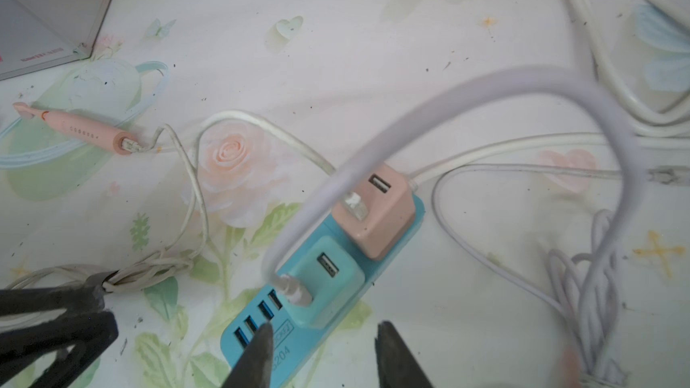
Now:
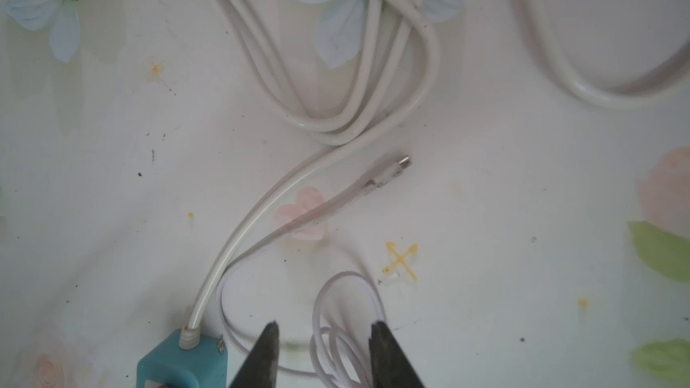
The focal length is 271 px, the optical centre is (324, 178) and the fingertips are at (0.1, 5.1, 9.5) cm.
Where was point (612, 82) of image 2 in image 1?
out of view
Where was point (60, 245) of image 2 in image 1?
[318, 77]
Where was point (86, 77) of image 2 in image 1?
[424, 1]
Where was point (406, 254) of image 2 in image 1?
[668, 250]
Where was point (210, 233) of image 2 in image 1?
[464, 134]
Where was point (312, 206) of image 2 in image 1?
[582, 166]
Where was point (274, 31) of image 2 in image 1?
[609, 47]
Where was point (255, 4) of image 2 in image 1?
[599, 26]
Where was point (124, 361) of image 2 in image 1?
[308, 179]
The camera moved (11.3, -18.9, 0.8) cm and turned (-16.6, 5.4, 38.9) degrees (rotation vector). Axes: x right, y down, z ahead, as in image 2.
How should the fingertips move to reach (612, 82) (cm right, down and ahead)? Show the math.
Match in image 1: out of view, so can't triangulate
Depth by eye ≈ 13.5 cm
Right of the camera ≈ 14.4 cm
Down from the camera ≈ -4.5 cm
From the fingertips = (right, down, depth) - fingertips = (14.4, -4.5, 13.5) - (0.1, 5.1, 9.5) = (14.3, -9.6, 4.0) cm
Between the fingers? no
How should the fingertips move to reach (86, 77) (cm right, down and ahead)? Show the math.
Match in image 1: (424, 1)
Lens distortion: small
Without the rotation = (424, 1) rotated by (16.6, -5.4, -38.9) degrees = (221, -160)
Shift in y = -160 - 77 = -237 px
Pixels from centre = -160 - 178 = -338 px
Depth = (focal length * move down - pixels from centre * move ahead) / shift = (271 * (-18.9) - (-338) * 0.8) / (-237) = (-5121.9 - (-270.4)) / (-237) = -4851.5 / (-237) = 20.5 cm
Right of the camera ≈ -18.1 cm
Down from the camera ≈ -7.2 cm
From the fingertips = (right, down, depth) - fingertips = (-18.1, -7.2, 20.5) - (0.1, 5.1, 9.5) = (-18.2, -12.3, 11.0) cm
Between the fingers? no
